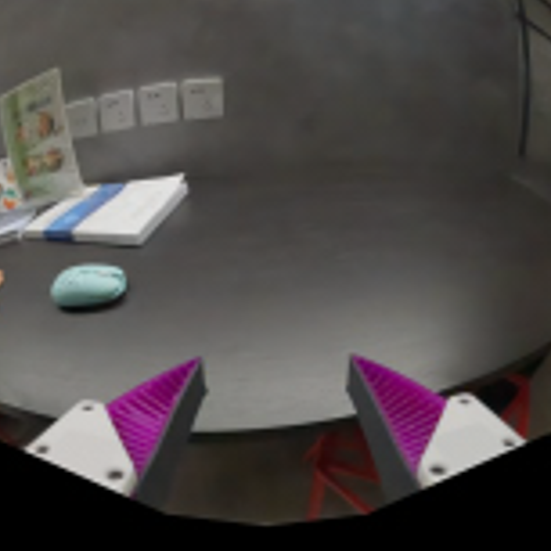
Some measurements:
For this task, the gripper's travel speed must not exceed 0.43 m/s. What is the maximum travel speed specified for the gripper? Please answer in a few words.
0.43 m/s
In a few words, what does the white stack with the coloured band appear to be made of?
Paper
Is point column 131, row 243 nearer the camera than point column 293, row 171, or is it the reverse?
Point column 131, row 243
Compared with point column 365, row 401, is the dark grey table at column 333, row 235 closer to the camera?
No
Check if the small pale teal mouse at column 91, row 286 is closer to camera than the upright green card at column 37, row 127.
Yes
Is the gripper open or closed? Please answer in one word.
Open
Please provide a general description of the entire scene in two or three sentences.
A dark table with a curved edge stands against a grey wall fitted with a row of pale switch or socket plates. A teal computer mouse, a white stack with a blue band and an upright printed card are on the left side of the table, while the right side is clear. Two gripper fingers with magenta ribbed parts extend into view from the bottom, and red metal-like framework is visible below the table.
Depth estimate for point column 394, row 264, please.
15.6 in
